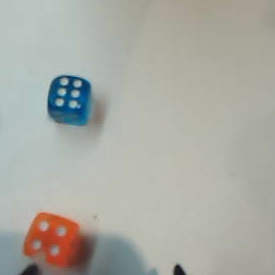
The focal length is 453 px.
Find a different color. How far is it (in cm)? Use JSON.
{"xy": [53, 238], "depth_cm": 11.8}
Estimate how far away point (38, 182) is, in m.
0.135
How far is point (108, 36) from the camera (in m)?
0.155
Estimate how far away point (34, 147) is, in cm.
13.9
